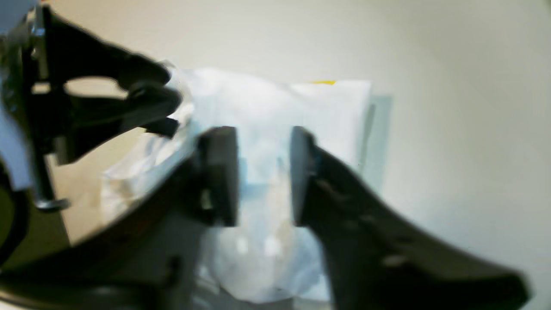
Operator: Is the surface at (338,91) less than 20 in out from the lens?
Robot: yes
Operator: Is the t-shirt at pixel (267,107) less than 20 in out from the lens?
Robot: yes
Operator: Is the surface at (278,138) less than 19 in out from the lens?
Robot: yes
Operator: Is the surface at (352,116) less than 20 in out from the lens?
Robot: yes
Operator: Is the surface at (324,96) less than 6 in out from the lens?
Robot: no
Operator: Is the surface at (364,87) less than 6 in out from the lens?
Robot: no
